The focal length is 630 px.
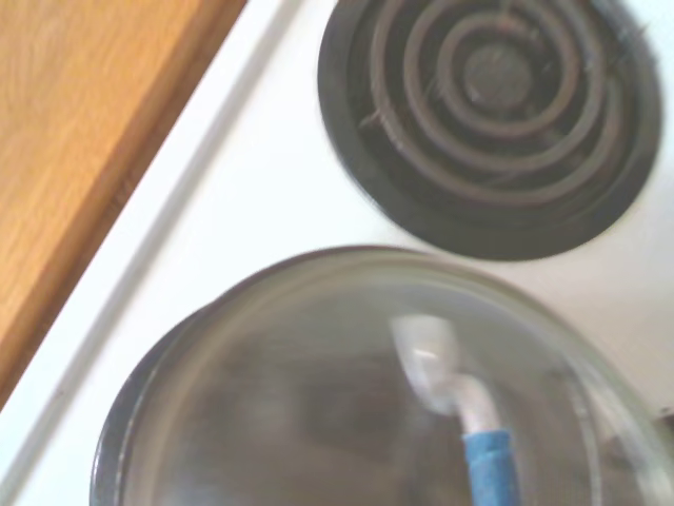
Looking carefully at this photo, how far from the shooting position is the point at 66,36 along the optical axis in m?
0.30

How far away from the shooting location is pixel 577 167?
0.32 m

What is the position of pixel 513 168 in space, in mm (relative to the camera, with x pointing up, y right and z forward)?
(43, 82, 309)

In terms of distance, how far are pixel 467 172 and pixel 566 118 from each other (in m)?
0.06

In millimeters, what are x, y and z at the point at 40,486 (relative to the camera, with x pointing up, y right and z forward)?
(-97, -129, 269)

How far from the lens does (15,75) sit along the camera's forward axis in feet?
0.97

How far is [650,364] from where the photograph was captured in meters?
0.31

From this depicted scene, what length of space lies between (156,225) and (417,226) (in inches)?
4.80

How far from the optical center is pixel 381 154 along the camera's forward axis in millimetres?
308

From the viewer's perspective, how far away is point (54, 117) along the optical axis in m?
0.29

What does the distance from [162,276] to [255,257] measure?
4.3 cm

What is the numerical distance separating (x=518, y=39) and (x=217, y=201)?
173mm

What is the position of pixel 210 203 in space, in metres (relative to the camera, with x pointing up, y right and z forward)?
(0.025, -0.064, 0.297)

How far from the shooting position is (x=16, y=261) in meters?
0.28

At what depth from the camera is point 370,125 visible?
1.015ft

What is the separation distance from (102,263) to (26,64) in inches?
3.96

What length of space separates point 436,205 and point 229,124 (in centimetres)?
10.7

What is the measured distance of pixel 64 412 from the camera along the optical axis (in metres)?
0.28
